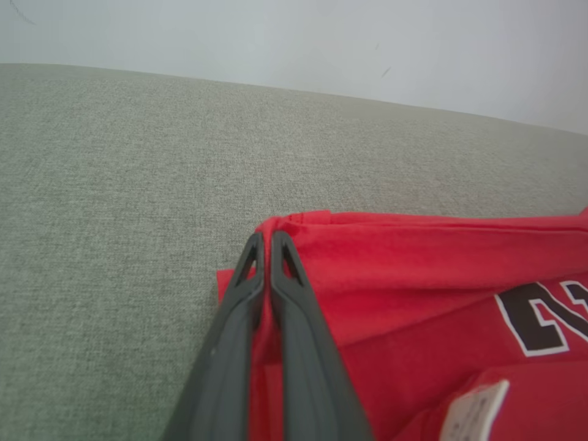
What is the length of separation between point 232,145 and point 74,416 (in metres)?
0.173

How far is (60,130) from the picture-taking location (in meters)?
0.183

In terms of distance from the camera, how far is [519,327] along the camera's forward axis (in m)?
0.155

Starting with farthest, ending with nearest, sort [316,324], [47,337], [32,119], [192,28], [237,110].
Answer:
[192,28] > [237,110] > [32,119] > [47,337] > [316,324]

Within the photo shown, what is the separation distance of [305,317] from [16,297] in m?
0.118

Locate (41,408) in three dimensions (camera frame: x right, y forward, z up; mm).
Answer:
(-84, 84, -63)

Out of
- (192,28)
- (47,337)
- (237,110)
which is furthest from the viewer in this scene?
(192,28)

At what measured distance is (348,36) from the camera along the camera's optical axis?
498mm

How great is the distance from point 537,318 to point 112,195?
23.4 cm

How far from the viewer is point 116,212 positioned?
0.468 ft

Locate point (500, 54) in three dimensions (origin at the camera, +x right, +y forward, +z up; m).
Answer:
(0.373, 0.569, 0.300)

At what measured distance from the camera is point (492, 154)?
0.307m

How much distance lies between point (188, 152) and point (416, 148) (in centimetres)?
19.4

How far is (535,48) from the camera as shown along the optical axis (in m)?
0.571

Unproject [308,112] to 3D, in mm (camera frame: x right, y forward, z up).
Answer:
(13, 290, 103)

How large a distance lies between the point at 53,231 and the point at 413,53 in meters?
0.594

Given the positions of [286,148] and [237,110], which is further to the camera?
[237,110]

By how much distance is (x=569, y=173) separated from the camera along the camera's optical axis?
12.39 inches

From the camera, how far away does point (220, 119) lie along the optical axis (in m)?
0.237

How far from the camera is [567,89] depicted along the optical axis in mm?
637

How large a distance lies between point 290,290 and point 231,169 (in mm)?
127

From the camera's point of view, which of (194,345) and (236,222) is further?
(236,222)
